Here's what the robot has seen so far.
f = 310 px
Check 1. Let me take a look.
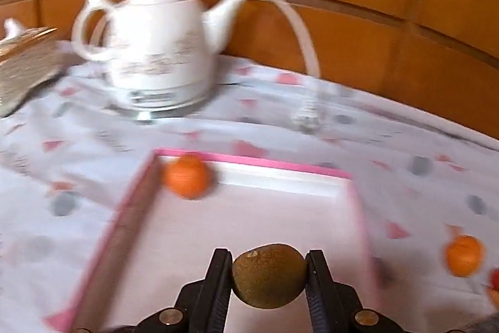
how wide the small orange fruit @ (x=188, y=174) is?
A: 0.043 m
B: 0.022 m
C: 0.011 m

A

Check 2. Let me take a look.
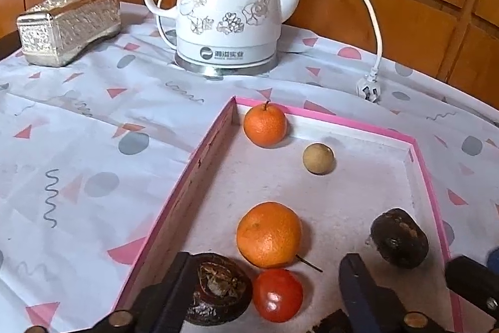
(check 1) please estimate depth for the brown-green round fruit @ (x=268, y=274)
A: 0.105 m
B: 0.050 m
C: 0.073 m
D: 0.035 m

A

